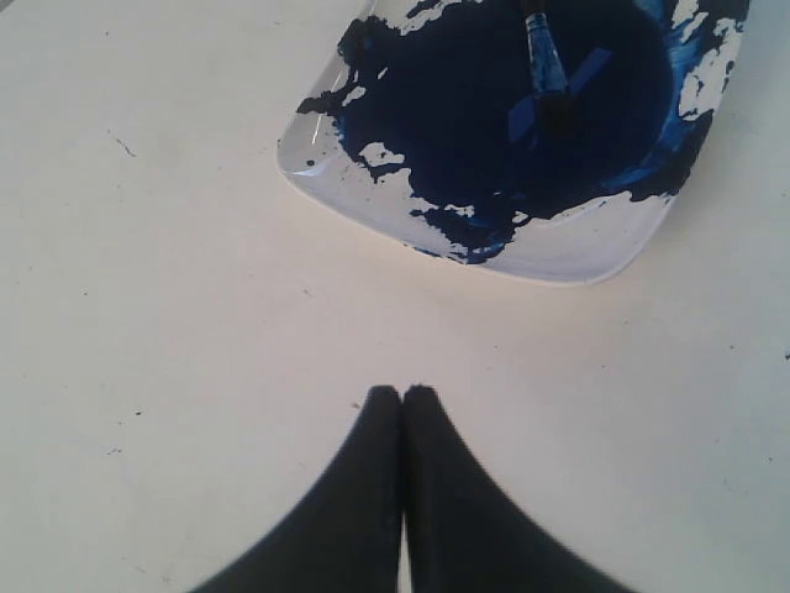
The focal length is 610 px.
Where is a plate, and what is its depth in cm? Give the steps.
Position in the image: (568, 258)
Edges: (278, 141), (702, 141)
Size in the image = 702 - 278 = 424 px
Real size ≈ 24.1 cm
Depth = focal length * real size / size in the image = 610 * 24.1 / 424 = 34.7 cm
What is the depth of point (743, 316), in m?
0.29
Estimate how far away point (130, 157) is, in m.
0.44
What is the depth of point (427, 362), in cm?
32.3
